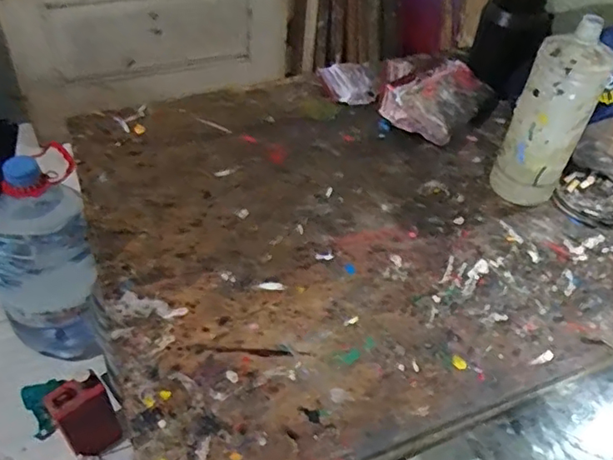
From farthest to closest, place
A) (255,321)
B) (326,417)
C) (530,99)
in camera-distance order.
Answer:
(530,99) → (255,321) → (326,417)

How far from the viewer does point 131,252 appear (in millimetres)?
650

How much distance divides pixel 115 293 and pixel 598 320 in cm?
52.6

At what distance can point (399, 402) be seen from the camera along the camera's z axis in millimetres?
543

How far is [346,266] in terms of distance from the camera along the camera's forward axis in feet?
2.128

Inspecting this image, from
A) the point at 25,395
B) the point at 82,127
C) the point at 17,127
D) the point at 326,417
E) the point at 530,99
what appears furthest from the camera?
the point at 17,127

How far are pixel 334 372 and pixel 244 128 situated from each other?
0.399 m

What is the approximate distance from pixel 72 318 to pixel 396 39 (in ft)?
4.375

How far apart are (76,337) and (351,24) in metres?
1.273

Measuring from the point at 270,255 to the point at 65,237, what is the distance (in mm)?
590

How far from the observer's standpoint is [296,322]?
0.600m

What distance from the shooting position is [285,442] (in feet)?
1.676

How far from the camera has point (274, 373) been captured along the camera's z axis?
1.825 ft

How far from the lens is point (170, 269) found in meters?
0.635

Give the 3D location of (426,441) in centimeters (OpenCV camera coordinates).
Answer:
(11.1, 19.6, 52.8)

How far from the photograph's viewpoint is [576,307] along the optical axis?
0.636m

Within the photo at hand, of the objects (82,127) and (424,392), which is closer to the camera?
(424,392)

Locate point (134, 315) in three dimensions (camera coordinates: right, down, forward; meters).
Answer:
(-0.181, 0.090, 0.591)

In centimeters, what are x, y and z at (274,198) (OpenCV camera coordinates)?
(-4.0, -3.9, 70.3)

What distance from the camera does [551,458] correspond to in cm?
51.8

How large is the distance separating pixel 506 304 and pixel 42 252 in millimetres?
852

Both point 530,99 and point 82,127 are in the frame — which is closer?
point 530,99

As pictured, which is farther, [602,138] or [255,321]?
[602,138]
